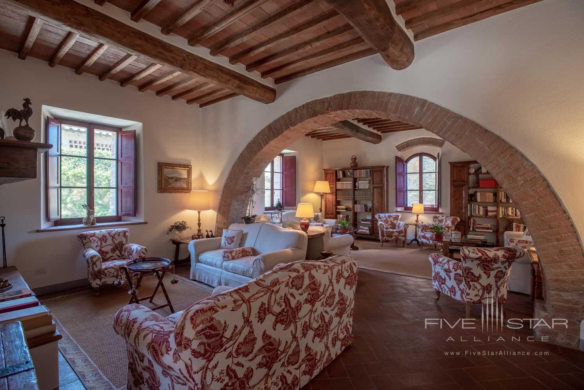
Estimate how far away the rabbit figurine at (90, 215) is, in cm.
462.9
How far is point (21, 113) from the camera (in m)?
2.287
